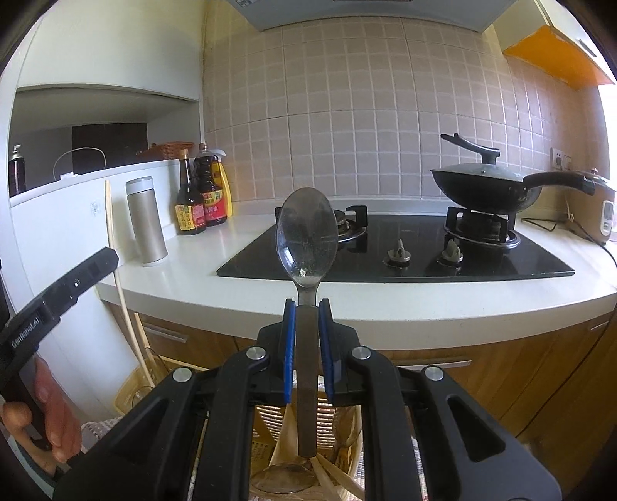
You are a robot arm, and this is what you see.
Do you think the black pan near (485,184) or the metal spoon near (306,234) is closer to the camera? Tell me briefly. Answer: The metal spoon, I think.
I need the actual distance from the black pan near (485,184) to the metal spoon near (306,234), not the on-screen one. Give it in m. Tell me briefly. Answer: They're about 0.428 metres apart.
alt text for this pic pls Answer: A black gripper holds a large spoon upright in front of a curved kitchen counter.
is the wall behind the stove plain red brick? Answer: no, it's beige tile
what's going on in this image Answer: A gripper is holding a long-handled spoon above a basket of utensils in a kitchen, with a gas stove, a lidded pan and some bottles on the counter behind it.
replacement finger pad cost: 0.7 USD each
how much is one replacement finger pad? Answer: One replacement finger pad costs 0.7 USD.
